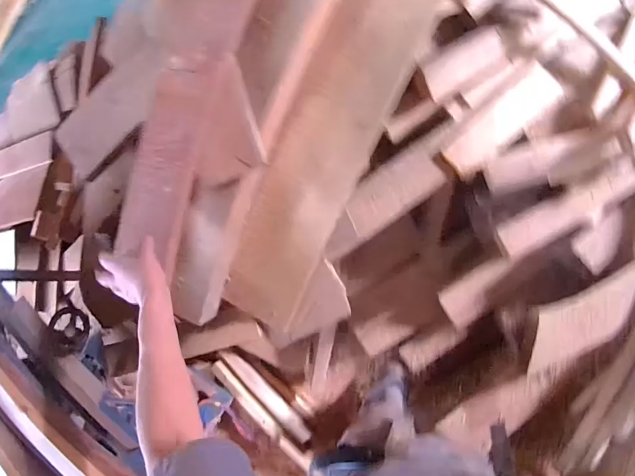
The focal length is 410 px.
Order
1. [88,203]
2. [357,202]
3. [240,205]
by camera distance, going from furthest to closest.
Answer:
[88,203], [357,202], [240,205]

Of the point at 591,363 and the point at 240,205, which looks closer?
the point at 240,205

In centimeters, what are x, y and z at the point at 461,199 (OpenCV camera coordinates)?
(40.7, -11.3, 111.3)

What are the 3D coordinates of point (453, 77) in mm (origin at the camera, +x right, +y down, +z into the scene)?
(323, -403, 915)

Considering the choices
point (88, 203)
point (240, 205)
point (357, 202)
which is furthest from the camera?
point (88, 203)

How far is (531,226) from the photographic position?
3.124 ft

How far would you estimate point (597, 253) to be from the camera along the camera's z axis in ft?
3.308

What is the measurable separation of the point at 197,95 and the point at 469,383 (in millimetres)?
1136

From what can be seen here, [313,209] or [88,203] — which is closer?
[313,209]

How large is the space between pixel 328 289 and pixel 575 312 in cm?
65.8

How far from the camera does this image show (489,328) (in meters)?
1.199

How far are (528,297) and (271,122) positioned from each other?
947 millimetres

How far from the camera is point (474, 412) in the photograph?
1.001 m

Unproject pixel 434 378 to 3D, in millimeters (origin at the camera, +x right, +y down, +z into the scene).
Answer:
(377, 464, 1254)

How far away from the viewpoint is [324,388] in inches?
52.82

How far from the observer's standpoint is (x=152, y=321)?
0.518 metres

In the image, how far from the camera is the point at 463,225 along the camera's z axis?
3.778ft

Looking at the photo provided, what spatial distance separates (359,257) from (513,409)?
0.654 m

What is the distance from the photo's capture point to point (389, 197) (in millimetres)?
911

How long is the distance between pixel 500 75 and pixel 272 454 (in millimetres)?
1431

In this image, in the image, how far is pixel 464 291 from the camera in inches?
44.74

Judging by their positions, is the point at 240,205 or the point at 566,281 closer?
the point at 240,205

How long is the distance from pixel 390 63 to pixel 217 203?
42.6 cm
